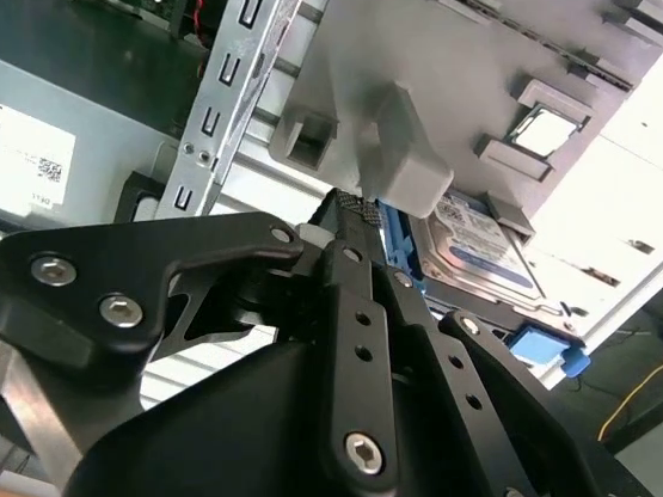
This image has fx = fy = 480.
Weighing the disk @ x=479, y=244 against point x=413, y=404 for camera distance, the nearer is point x=413, y=404.
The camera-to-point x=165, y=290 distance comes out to 7.9 cm.
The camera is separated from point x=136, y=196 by 20.6 cm.
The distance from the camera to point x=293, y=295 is 10.9 cm.
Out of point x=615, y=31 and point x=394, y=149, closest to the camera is point x=394, y=149.
